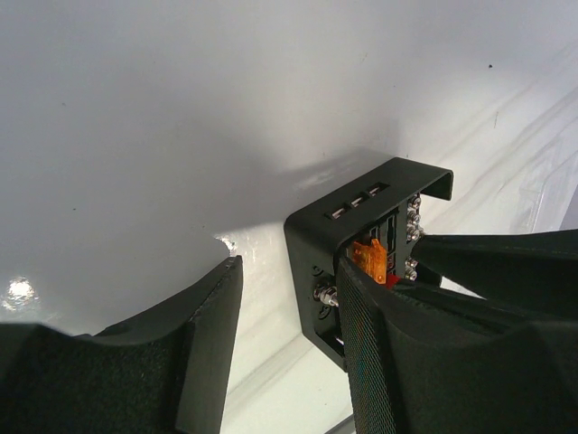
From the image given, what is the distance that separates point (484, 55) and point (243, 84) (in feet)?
0.58

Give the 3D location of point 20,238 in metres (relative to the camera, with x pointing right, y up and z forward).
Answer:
(-0.077, -0.006, 0.100)

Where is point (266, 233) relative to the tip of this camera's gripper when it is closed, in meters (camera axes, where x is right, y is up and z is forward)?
(-0.004, 0.011, 0.009)

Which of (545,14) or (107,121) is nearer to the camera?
(107,121)

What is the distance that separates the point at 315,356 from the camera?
8.63 inches

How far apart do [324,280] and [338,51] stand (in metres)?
0.10

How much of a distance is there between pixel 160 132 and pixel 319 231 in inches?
2.86

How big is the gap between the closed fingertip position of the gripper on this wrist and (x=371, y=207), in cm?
4.8

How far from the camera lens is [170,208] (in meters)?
0.13

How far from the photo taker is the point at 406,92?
185 mm

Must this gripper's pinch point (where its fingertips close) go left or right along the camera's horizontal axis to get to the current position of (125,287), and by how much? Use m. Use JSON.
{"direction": "left", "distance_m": 0.053}

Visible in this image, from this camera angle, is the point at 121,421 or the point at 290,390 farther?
the point at 290,390

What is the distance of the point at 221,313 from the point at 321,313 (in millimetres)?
83

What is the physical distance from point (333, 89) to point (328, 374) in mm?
182

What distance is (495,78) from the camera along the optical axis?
24.0cm

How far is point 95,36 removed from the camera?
94 mm

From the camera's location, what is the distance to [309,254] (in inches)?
6.09

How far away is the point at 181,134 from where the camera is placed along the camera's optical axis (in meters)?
0.12

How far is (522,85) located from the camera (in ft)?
0.89

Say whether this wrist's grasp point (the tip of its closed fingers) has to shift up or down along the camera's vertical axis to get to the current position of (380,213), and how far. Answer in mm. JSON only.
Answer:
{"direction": "up", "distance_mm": 20}

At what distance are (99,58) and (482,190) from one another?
291 mm

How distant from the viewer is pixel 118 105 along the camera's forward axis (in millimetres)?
104

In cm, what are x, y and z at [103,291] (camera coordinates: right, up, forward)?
(-6.4, -2.5, 12.1)

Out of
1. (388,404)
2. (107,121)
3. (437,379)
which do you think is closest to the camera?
(437,379)

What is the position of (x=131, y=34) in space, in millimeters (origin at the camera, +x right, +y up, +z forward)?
(-45, 52, 99)

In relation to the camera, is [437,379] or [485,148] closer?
[437,379]

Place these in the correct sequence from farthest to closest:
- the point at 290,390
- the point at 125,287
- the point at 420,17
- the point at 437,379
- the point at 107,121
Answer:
the point at 290,390
the point at 420,17
the point at 125,287
the point at 107,121
the point at 437,379
